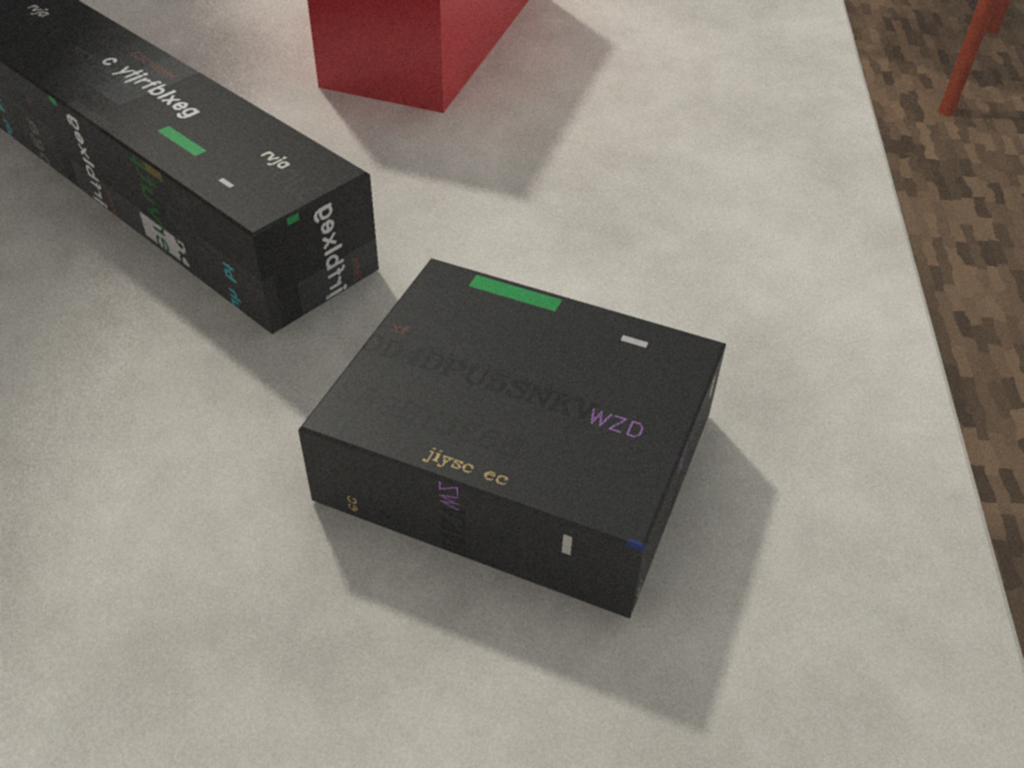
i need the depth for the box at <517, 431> 23.3 cm
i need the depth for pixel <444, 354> 25.0 cm
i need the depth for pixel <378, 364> 24.7 cm
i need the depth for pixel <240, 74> 40.1 cm
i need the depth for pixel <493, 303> 26.4 cm
